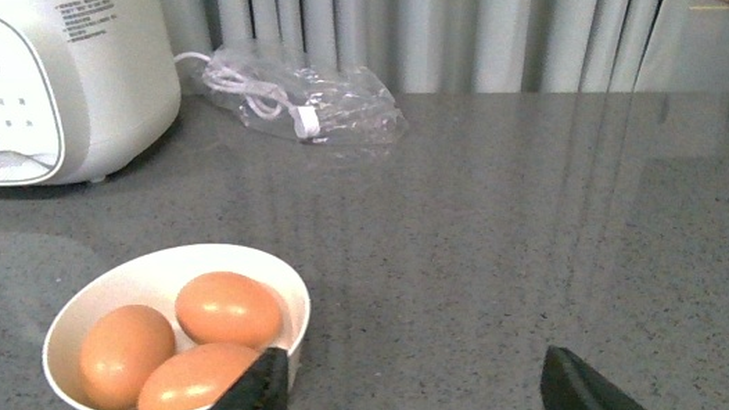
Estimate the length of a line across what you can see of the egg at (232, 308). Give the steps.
Real span ≈ 5.5 cm
Endpoints: (175, 303), (281, 313)
Span in pixels = √((281 - 175)² + (313 - 303)²) = 106 px
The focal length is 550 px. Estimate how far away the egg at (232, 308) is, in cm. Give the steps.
Depth = focal length · real span / span in pixels = 550 · 5.5 / 106 = 28.5 cm
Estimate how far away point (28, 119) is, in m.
0.396
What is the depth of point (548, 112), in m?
0.598
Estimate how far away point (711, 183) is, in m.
0.455
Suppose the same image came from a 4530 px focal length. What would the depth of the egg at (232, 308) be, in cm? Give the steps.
Depth = focal length · real span / span in pixels = 4530 · 5.5 / 106 = 235.0 cm
